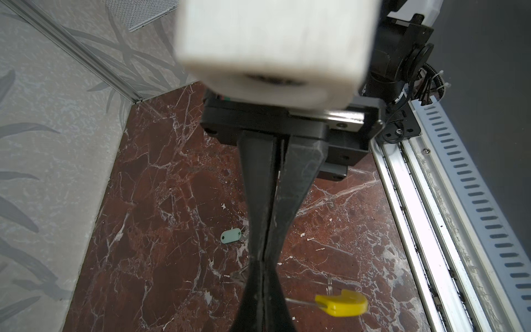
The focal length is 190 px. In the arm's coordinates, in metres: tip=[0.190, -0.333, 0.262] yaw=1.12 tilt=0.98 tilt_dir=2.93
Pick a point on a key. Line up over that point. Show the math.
Key: pixel (230, 236)
Going straight down, the gripper lands at: (314, 269)
Offset right in the picture ≈ -0.157 m
Offset up in the picture ≈ 0.055 m
Picture right, in the arm's axes = (cos(yaw), sin(yaw)) = (cos(1.12), sin(1.12)) = (0.436, 0.900)
Picture up, in the arm's axes = (-sin(yaw), cos(yaw)) = (-0.900, 0.436)
Move = offset right × picture right + offset up × picture up = -0.157 × (0.436, 0.900) + 0.055 × (-0.900, 0.436) = (-0.118, -0.117) m
New position = tip + move = (0.190, -0.333) + (-0.118, -0.117) = (0.072, -0.450) m
Length of the move = √((-0.118)² + (-0.117)²) = 0.166 m
Lined up before the move (within 0.02 m)? 0.166 ≥ 0.02, so no
